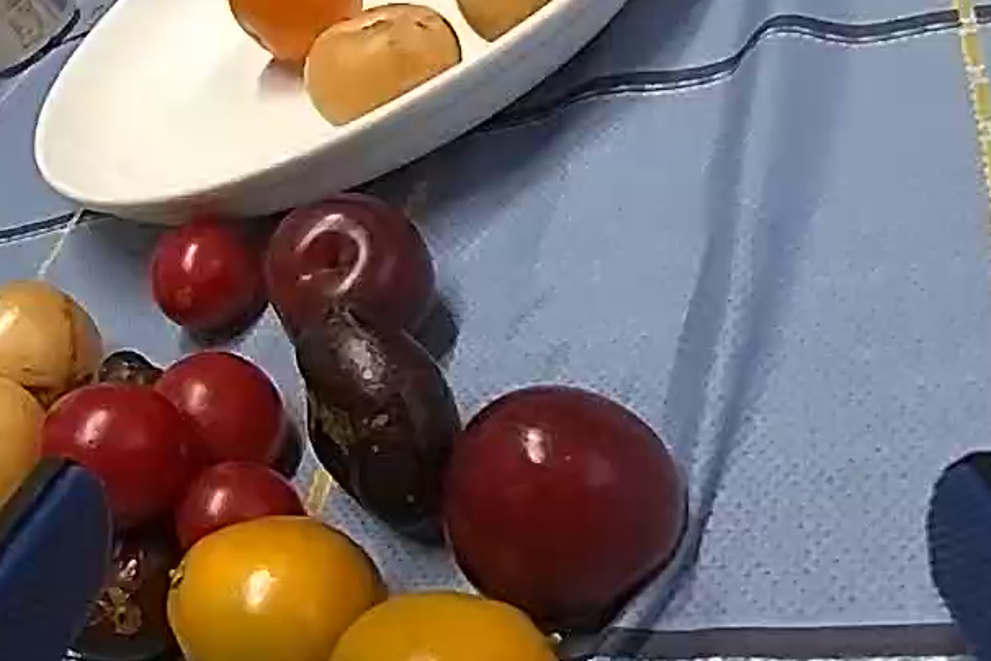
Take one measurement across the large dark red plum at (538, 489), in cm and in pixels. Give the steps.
Physical size ≈ 4.1 cm
Edges: (455, 441), (666, 565)
Size in pixels = sqrt((666 - 455)^2 + (565 - 441)^2) = 245 px
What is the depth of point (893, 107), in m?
0.232
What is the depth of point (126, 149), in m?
0.348
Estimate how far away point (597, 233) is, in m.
0.240
